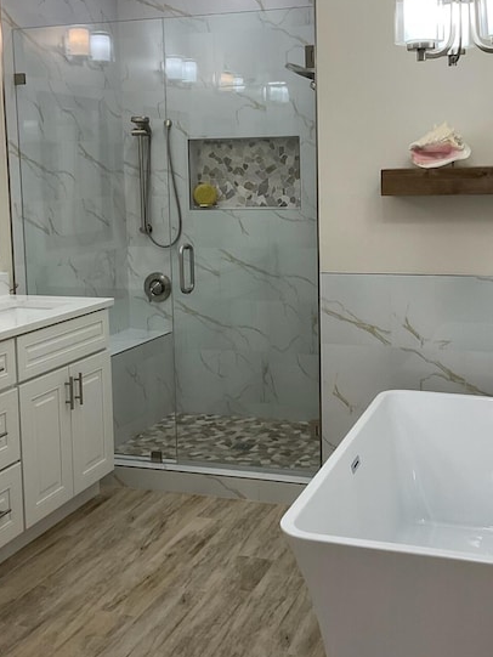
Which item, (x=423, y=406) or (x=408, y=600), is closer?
(x=408, y=600)

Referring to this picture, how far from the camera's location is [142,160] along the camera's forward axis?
4.27 metres

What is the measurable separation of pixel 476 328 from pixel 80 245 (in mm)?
2061

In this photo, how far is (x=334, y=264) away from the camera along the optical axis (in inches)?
145

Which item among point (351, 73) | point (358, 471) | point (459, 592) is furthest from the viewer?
point (351, 73)

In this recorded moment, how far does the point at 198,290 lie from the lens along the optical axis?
4130mm

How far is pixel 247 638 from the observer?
285 cm

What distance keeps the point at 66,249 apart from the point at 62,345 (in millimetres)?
874

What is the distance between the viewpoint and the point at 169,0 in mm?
4768

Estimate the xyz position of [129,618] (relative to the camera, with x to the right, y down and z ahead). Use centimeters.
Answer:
(-40, 99, 300)

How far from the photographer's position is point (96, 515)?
12.8ft

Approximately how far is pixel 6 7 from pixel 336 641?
3220mm

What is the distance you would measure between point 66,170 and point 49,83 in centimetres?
44

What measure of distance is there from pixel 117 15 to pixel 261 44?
146 cm

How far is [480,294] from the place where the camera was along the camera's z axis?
3485 millimetres

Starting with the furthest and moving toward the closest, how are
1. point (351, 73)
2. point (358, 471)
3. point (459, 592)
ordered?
point (351, 73) → point (358, 471) → point (459, 592)

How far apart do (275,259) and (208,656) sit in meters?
1.84

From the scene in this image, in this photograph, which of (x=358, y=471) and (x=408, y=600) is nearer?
(x=408, y=600)

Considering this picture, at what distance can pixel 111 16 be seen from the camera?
15.9ft

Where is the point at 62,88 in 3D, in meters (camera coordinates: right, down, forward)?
(-0.93, -1.22, 4.27)

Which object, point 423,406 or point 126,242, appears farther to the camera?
point 126,242

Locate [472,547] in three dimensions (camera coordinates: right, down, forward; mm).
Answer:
(815, 783, 3088)

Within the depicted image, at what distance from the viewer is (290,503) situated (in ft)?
12.9
